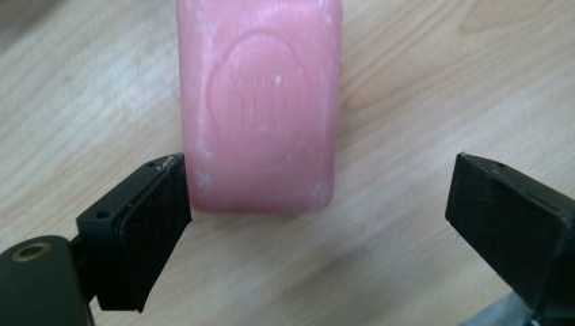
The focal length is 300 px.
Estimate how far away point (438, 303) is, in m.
0.149
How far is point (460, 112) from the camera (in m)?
0.129
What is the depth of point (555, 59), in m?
0.127
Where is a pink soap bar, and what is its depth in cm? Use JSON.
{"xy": [261, 44], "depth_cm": 8.9}
